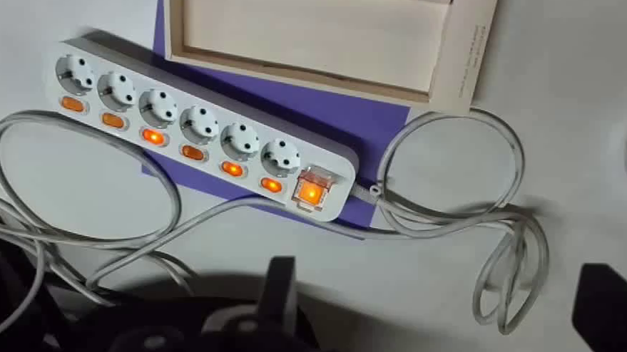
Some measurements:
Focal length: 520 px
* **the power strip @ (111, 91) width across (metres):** 0.08
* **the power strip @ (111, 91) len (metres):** 0.31
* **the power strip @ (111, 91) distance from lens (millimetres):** 518
